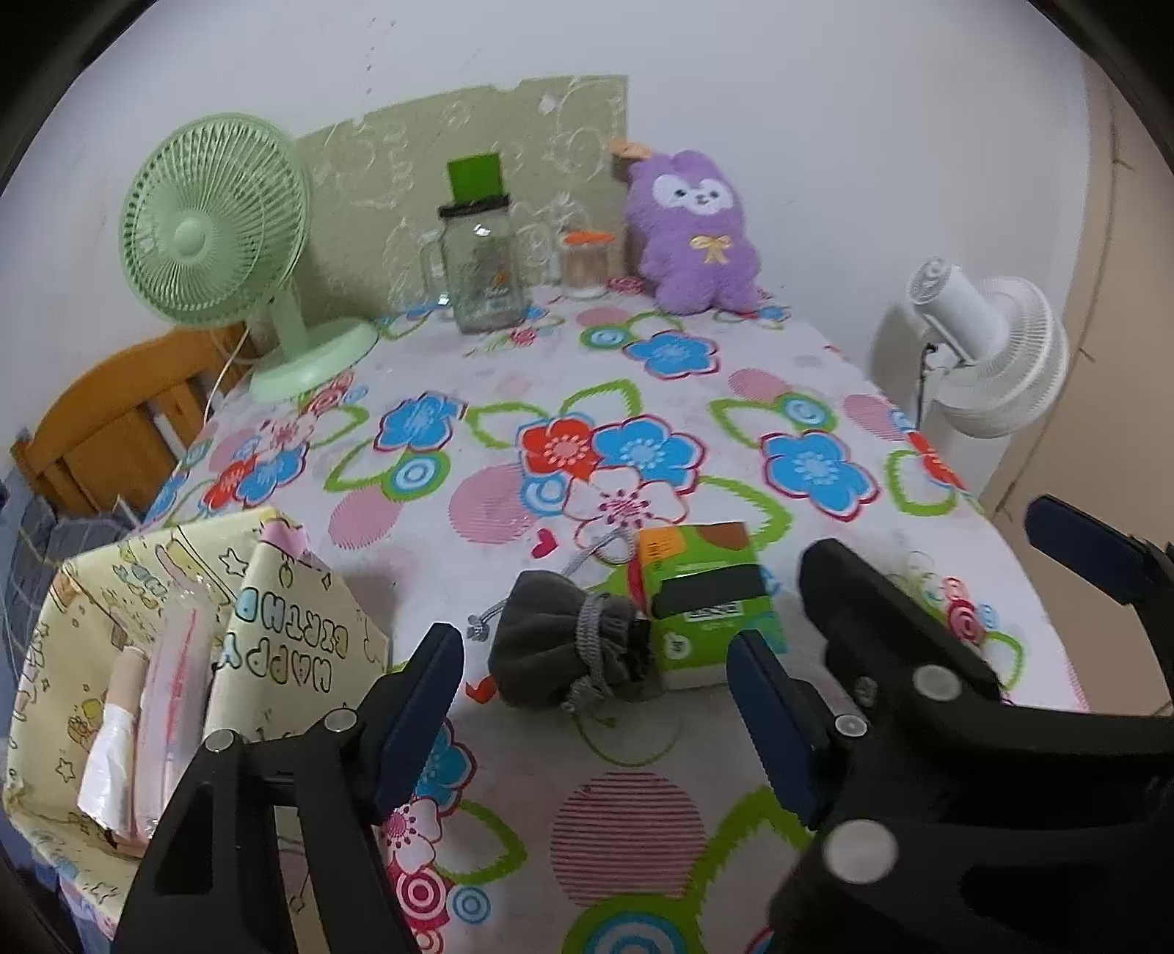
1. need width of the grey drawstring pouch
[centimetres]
6.3
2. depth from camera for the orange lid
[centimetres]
41.3
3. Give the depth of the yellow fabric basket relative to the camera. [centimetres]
11.2
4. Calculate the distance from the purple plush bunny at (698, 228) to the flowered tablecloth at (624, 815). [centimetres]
48.7
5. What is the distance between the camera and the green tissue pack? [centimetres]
17.3
